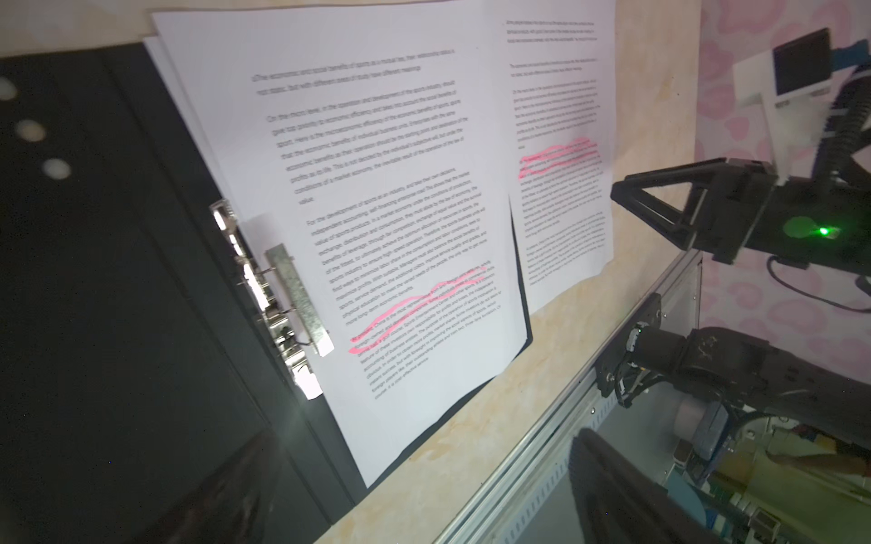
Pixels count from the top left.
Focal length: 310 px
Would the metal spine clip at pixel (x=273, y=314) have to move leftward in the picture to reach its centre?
no
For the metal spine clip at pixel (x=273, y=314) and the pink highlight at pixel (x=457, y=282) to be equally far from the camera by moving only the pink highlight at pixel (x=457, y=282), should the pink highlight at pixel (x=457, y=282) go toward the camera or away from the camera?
toward the camera
